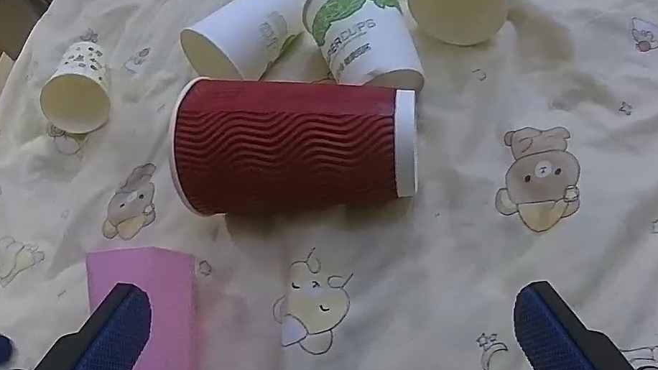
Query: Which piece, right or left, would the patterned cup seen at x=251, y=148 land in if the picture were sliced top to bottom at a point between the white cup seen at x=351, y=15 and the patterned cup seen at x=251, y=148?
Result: Left.
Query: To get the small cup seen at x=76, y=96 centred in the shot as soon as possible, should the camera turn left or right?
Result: Left.
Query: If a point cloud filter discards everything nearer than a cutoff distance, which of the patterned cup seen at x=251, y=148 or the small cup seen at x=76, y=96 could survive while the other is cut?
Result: The small cup.
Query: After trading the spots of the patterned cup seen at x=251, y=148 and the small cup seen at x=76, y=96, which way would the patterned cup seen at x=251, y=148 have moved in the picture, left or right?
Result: Left.
